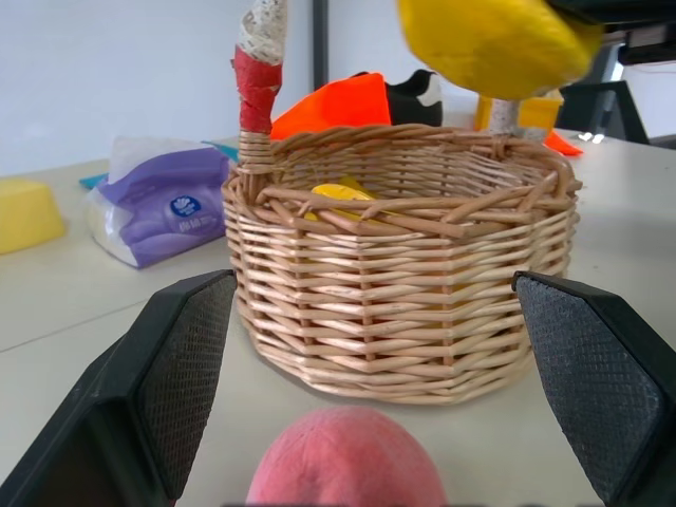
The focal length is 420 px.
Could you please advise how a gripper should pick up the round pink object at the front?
Close the jaws gently around its sides, using only enough force to keep it from slipping.
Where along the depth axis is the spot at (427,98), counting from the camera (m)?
0.554 m
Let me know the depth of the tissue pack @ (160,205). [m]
0.346 m
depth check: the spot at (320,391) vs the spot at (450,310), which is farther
the spot at (320,391)
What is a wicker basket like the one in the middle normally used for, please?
It is normally used for holding and carrying things.
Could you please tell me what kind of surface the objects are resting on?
They are resting on a smooth, light-coloured tabletop.
